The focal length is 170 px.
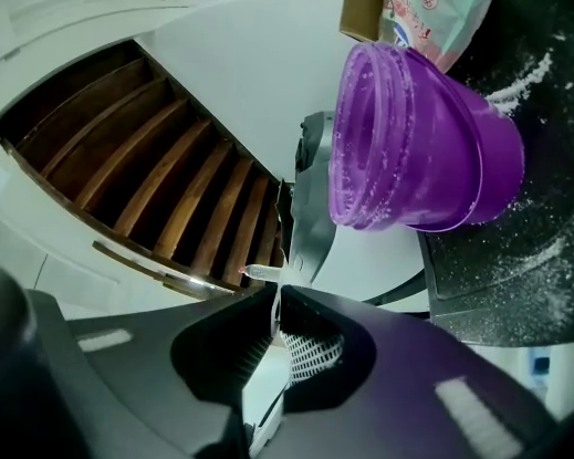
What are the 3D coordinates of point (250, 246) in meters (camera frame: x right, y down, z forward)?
(-0.303, 0.141, 1.382)

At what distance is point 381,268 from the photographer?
392 mm

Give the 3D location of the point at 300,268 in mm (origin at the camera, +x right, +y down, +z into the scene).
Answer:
(37, 109, 468)

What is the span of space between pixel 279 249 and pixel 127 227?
129.6 cm

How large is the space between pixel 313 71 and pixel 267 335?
136.5 cm

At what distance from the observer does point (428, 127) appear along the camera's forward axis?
2.48 inches

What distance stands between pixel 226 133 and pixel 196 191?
65.3 cm

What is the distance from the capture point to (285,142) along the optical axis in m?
1.37

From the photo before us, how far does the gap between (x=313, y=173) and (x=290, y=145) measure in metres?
1.03

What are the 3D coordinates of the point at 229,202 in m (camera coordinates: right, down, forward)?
(-0.464, -0.207, 1.289)

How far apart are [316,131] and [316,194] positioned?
23.40 inches

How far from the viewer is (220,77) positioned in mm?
894

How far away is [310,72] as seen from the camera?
0.84 meters

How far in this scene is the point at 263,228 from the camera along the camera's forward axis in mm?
1680

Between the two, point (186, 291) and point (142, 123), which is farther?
point (186, 291)

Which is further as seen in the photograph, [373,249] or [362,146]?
[373,249]

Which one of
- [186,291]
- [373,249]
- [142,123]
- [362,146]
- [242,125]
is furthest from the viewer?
[186,291]

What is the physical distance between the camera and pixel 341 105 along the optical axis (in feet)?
0.55

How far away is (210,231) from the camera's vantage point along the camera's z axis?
1.17m

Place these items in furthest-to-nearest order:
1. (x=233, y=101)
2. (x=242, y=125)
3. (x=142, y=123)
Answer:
(x=242, y=125)
(x=233, y=101)
(x=142, y=123)

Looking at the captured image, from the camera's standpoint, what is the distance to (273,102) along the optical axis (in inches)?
41.69

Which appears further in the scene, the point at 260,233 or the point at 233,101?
the point at 260,233

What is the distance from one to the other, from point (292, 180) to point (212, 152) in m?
0.89
